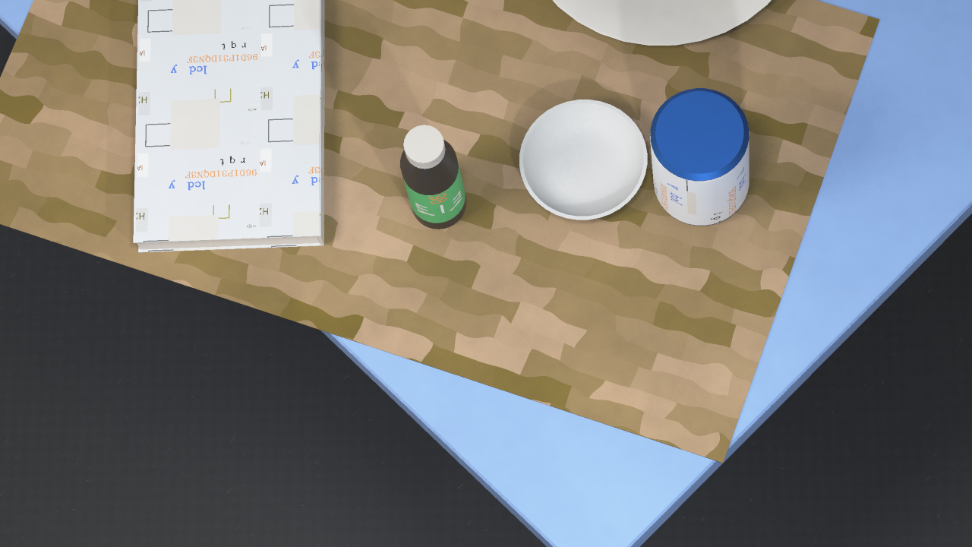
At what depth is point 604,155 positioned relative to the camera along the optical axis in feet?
8.607

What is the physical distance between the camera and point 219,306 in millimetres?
3308

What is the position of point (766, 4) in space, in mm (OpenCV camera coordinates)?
(220, -211, 2635)

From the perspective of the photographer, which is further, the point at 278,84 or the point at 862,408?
the point at 862,408

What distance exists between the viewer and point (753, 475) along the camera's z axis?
10.547ft

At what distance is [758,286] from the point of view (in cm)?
258.4

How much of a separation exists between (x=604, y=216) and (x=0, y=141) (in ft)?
1.595

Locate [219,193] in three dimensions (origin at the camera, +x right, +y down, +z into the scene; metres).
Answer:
(-0.207, -0.062, 2.616)

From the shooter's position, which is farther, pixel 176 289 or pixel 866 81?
pixel 176 289

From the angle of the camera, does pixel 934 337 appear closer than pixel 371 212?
No

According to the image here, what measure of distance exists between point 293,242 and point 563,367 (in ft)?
0.767

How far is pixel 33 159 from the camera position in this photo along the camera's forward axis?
2662 mm

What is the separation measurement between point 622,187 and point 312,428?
2.426 ft

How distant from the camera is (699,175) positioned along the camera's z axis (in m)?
2.501

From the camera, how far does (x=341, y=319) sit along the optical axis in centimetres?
260.1

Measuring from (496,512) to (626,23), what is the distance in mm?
724

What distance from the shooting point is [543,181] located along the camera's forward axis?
2.617 metres
